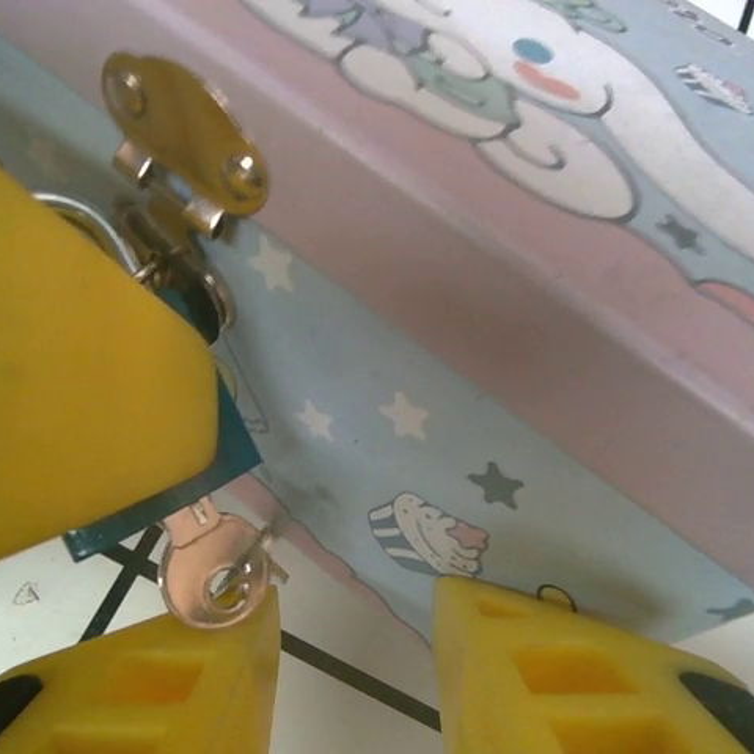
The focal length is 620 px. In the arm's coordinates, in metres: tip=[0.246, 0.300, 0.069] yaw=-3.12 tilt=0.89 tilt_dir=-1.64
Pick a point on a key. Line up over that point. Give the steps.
Key: at (217, 574)
Where the gripper would land: (327, 630)
Offset right in the picture ≈ -0.020 m
Offset up in the picture ≈ 0.003 m
Picture right, in the arm's axes = (cos(yaw), sin(yaw)) = (cos(-3.12), sin(-3.12)) = (-1.000, -0.022)
Picture up, in the arm's axes = (-sin(yaw), cos(yaw)) = (0.022, -1.000)
Move = offset right × picture right + offset up × picture up = -0.020 × (-1.000, -0.022) + 0.003 × (0.022, -1.000) = (0.020, -0.003) m
New position = tip + move = (0.246, 0.300) + (0.020, -0.003) = (0.266, 0.297) m
Length of the move = √(0.020² + (-0.003)²) = 0.02022 m
Lined up already (within 0.02 m)? 0.02022 ≥ 0.02, so no
